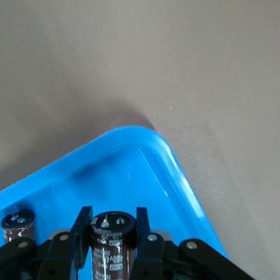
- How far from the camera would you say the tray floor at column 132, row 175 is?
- 21.5 centimeters
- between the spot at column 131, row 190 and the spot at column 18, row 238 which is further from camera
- the spot at column 131, row 190
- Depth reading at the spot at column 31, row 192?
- 18.0 centimeters
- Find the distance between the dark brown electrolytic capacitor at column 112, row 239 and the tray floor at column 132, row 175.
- 9.1 centimeters
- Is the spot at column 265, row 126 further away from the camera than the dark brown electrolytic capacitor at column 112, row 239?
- yes
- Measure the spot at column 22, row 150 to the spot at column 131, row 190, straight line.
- 11.0 centimeters
